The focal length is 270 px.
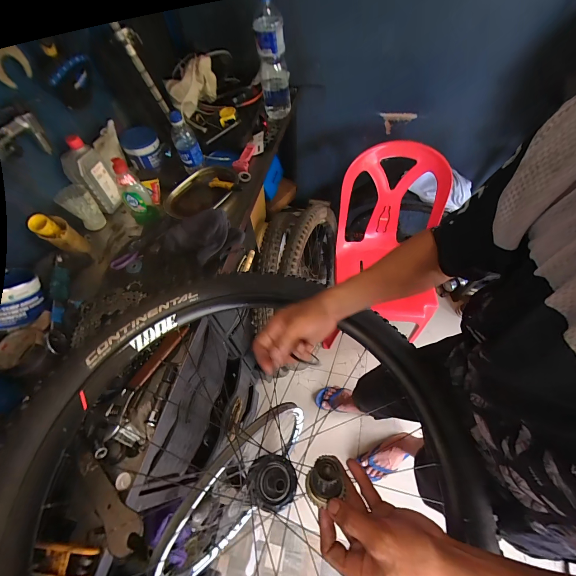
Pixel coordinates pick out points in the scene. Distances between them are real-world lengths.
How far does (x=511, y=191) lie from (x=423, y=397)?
16.15 inches

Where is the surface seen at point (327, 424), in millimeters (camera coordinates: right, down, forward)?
(171, 593, 1191)

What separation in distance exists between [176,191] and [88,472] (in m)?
0.636

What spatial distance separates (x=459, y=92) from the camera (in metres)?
0.991

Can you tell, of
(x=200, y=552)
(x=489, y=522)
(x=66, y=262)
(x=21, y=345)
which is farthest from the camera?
(x=200, y=552)

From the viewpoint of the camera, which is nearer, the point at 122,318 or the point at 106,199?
the point at 122,318

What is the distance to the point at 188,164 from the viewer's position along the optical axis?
0.796 metres

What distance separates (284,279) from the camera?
580 mm

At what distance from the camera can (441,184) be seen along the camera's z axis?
1014mm

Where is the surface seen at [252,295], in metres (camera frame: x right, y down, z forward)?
(-0.072, 0.016, 0.556)

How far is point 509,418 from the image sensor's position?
12.03 inches

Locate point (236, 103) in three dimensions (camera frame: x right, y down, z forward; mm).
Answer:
(-166, -592, 880)

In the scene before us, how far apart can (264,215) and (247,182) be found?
425mm

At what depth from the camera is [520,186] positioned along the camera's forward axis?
0.772 ft

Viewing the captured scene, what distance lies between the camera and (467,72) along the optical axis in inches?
35.42

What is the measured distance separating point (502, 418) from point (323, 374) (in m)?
1.007

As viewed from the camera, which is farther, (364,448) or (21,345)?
(364,448)

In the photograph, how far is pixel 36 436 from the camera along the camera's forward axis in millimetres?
361

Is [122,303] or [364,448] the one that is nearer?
[122,303]

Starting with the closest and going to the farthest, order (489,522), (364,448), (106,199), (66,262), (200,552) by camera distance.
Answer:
(489,522) → (66,262) → (106,199) → (200,552) → (364,448)

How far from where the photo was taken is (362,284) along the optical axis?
430mm

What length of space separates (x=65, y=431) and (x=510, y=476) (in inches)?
22.06

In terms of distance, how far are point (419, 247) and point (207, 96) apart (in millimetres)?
913
